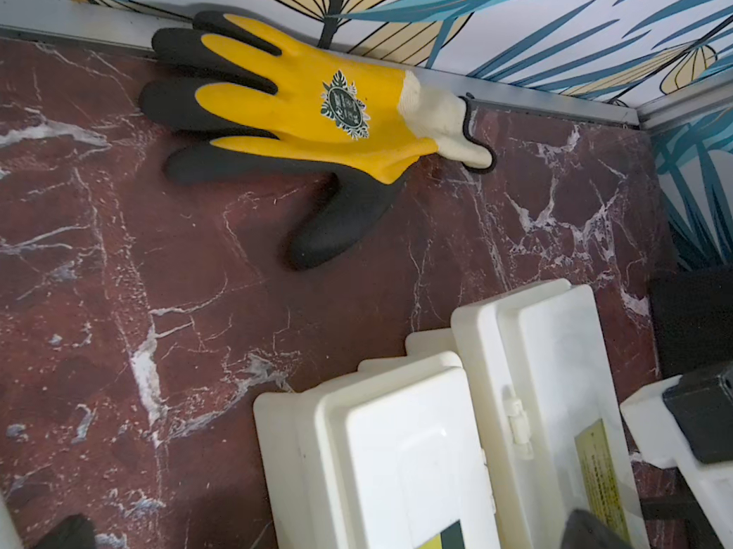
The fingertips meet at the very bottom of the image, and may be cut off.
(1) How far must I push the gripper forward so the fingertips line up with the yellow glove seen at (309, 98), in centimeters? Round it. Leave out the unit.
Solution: 24
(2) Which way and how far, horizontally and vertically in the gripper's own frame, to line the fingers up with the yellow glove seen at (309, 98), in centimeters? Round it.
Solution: left by 1; up by 4
